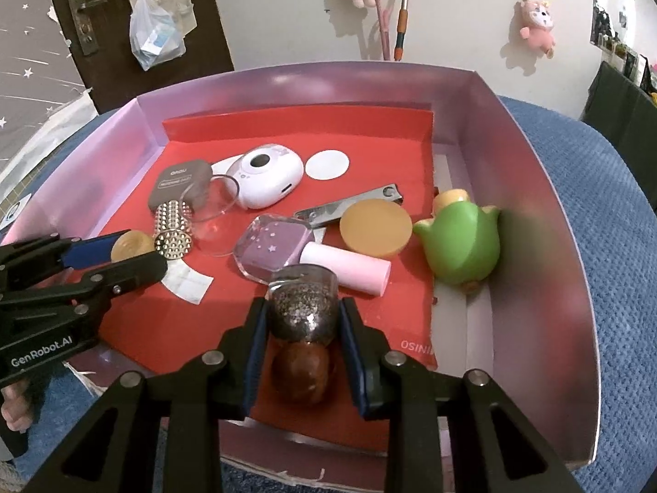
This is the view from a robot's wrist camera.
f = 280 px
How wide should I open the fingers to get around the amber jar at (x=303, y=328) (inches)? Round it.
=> Just about 1in.
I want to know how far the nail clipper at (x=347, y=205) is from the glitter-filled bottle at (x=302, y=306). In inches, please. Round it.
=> Just about 3in.
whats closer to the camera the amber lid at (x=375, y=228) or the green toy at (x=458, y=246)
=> The green toy.
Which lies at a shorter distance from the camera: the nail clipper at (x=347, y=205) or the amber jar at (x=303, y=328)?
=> The closer one is the amber jar.
